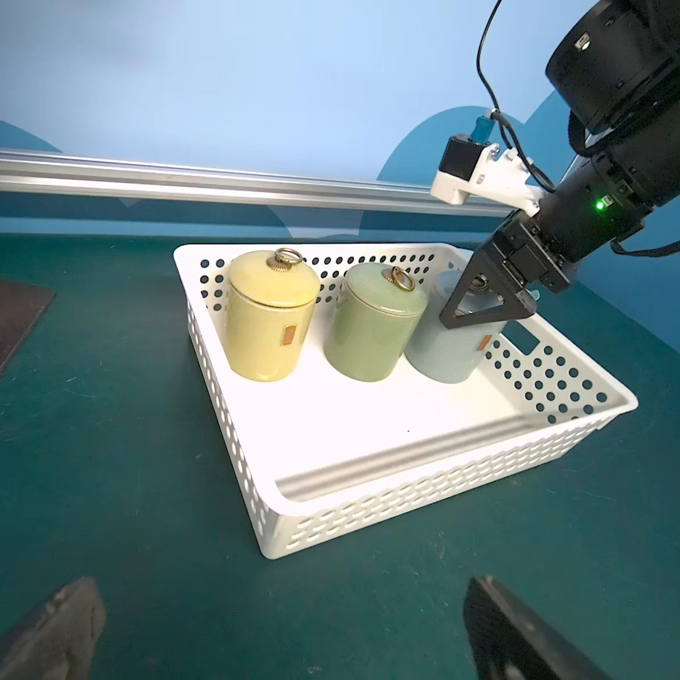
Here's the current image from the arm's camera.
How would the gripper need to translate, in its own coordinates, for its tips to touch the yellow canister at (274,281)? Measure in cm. left: 0.7 cm, up: 0.8 cm and forward: 23.7 cm
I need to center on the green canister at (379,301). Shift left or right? right
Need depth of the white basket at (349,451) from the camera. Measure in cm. approx. 31.4 cm
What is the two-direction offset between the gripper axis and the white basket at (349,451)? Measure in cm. right: 5.5 cm and down: 11.2 cm
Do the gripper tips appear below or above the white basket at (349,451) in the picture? below
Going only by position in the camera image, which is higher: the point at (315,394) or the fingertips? the point at (315,394)
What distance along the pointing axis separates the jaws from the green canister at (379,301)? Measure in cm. approx. 25.0 cm
